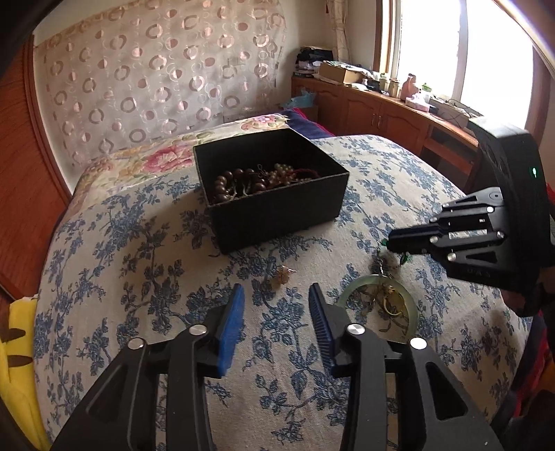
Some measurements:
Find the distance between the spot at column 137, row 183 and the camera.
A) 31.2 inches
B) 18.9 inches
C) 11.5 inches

A)

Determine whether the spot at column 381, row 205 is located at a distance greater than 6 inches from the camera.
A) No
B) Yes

B)

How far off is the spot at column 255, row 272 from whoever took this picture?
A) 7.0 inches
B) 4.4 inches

A)

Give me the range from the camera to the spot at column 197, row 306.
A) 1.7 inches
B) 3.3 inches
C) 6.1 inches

C)

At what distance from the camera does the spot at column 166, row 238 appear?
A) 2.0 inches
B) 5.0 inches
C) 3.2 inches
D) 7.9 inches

D)

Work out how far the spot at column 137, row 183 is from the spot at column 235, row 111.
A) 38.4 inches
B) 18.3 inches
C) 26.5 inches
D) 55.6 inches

D)

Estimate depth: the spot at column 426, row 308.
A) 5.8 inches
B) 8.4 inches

A)

